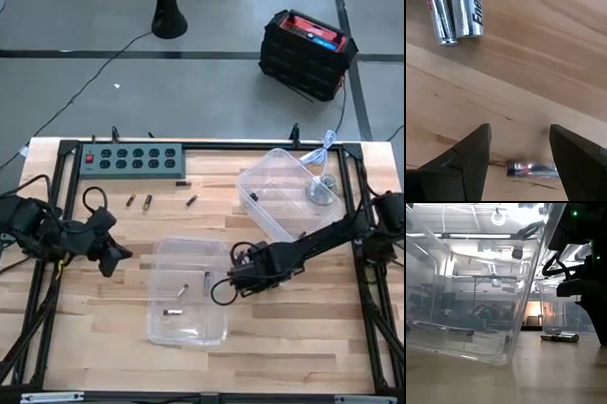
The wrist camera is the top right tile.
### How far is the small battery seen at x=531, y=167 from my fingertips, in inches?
around 1.2 inches

